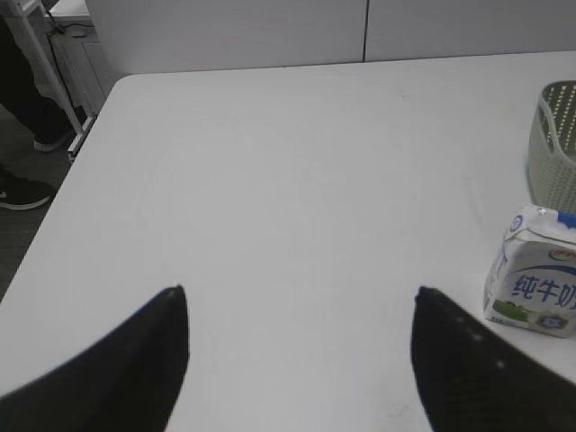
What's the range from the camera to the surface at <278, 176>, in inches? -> 19.4 inches
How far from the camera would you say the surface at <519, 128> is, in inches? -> 21.8 inches
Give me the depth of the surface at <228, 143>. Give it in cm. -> 53.1 centimetres
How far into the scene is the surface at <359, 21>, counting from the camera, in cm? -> 62.0 centimetres
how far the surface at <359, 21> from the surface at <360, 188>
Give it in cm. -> 27.8 centimetres
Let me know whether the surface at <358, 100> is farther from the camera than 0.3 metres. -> yes
